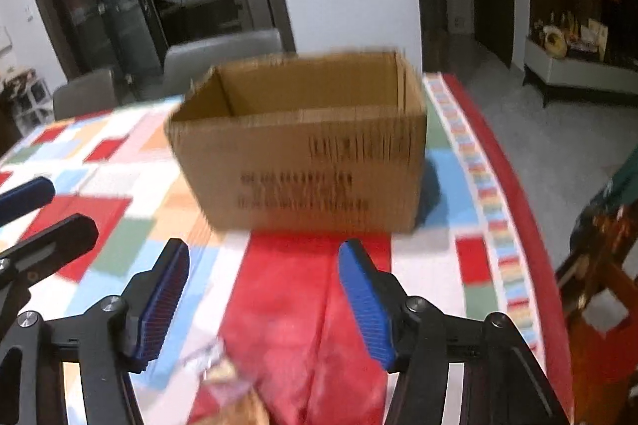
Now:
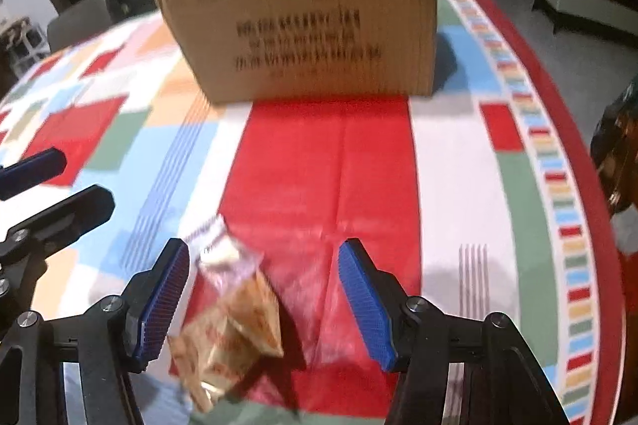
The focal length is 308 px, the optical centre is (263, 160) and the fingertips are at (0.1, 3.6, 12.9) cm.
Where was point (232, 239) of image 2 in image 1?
[230, 361]
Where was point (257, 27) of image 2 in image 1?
[260, 178]
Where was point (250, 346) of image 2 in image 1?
out of view
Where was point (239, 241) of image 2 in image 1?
[236, 362]
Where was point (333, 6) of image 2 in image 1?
[329, 168]
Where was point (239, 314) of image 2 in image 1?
[236, 423]
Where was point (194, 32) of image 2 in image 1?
[202, 173]
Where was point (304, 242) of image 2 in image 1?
[292, 363]
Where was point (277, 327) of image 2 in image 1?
out of view
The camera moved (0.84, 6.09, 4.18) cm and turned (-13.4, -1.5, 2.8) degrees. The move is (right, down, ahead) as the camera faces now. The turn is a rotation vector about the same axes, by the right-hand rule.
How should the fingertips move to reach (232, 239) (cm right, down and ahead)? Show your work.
Match in image 1: (230, 361)
Lens distortion: too large to triangulate
Depth ≈ 21.5 cm
Right of the camera ≈ -2.2 cm
Down from the camera ≈ 5.7 cm
Offset = (right, down, depth) - fingertips = (-2.2, 5.7, 21.5) - (0.1, 3.6, 12.9) = (-2.3, 2.1, 8.6) cm
Would closing now pinch that exact spot? no
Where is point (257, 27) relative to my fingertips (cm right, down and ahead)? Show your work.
Match in image 1: (260, 178)
Lens distortion: too large to triangulate
Depth ≈ 24.0 cm
Right of the camera ≈ -0.5 cm
Down from the camera ≈ -11.1 cm
Offset = (right, down, depth) - fingertips = (-0.5, -11.1, 24.0) - (0.1, 3.6, 12.9) = (-0.6, -14.7, 11.1) cm
Would closing now pinch that exact spot? no
